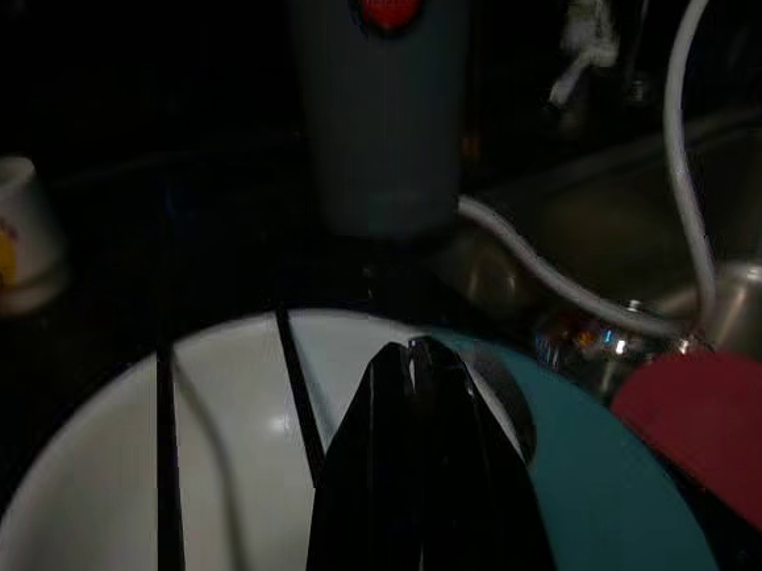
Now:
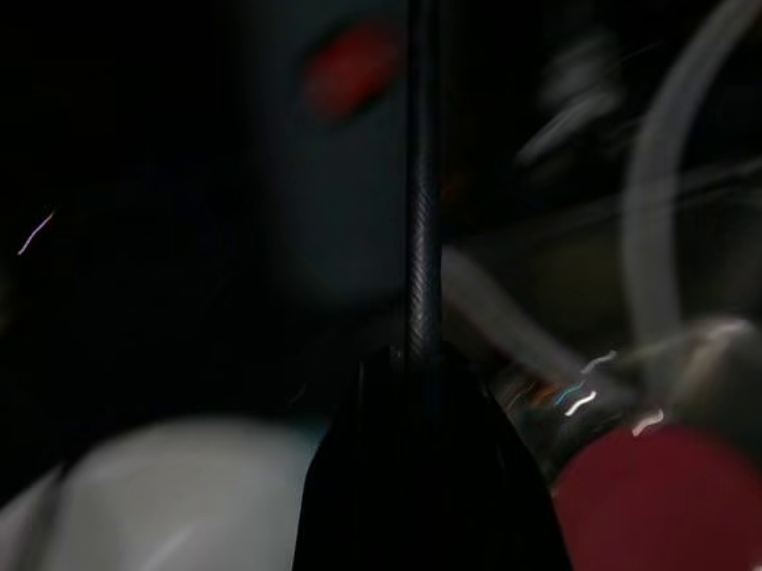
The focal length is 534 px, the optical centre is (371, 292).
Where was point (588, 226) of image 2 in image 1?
[611, 168]
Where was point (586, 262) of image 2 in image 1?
[612, 204]
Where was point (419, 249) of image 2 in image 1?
moved
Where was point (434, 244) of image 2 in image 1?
on the gripper
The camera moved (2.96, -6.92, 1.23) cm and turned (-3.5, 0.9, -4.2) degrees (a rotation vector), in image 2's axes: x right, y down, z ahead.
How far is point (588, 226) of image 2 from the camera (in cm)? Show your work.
Same point in image 1: (611, 168)
Lens distortion: small
With the camera's turn undone = (611, 168) rotated by (3.5, -0.9, 4.2) degrees = (614, 152)
Disparity in y = 152 - 226 = -74 px
Pixels from centre = 152 - 292 = -140 px
Depth = (focal length * move down - pixels from centre * move ahead) / disparity = (534 * (-6.92) - (-140) * 1.23) / (-74) = (-3695.28 - (-172.2)) / (-74) = -3523.08 / (-74) = 47.6 cm
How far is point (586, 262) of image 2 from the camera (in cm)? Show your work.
Same point in image 1: (612, 204)
Lens distortion: small
With the camera's turn undone = (612, 204) rotated by (3.5, -0.9, 4.2) degrees = (612, 189)
Disparity in y = 189 - 262 = -73 px
Pixels from centre = 189 - 292 = -103 px
Depth = (focal length * move down - pixels from centre * move ahead) / disparity = (534 * (-6.92) - (-103) * 1.23) / (-73) = (-3695.28 - (-126.69)) / (-73) = -3568.59 / (-73) = 48.9 cm
